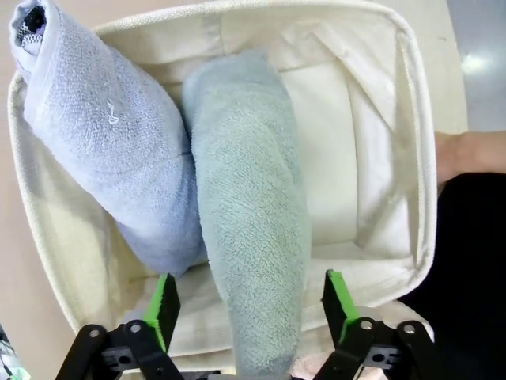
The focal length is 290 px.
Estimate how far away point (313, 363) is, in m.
0.17
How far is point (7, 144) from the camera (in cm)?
25.3
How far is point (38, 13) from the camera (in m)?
0.08
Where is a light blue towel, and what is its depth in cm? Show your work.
Position in the image: (239, 118)
Endpoints: (202, 222), (305, 206)
Span in pixels = sqrt((305 - 202)**2 + (222 - 206)**2) = 104 px
Physical span ~ 6.0 cm
Distance = focal length * physical span / span in pixels = 290 * 6.0 / 104 = 16.7 cm
